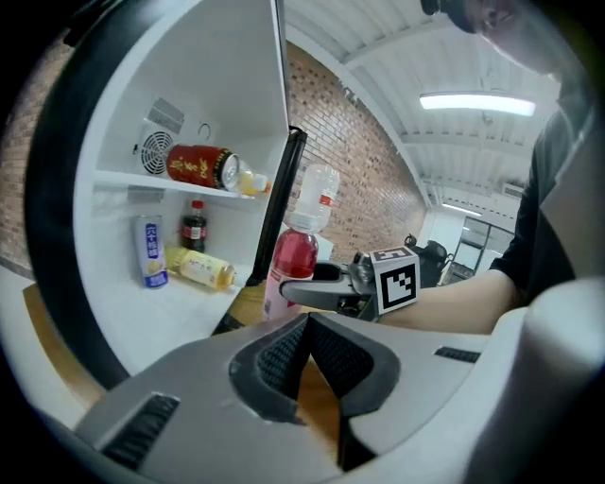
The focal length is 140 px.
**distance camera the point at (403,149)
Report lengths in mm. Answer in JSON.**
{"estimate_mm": 1997}

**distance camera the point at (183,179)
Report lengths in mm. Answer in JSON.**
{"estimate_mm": 176}

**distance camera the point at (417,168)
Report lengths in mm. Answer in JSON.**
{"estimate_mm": 2695}

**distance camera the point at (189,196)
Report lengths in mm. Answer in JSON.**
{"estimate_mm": 311}

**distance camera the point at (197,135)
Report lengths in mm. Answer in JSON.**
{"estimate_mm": 258}

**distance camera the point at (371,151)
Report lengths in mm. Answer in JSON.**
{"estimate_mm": 1585}

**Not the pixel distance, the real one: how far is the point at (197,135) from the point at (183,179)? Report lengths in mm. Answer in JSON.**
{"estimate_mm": 201}

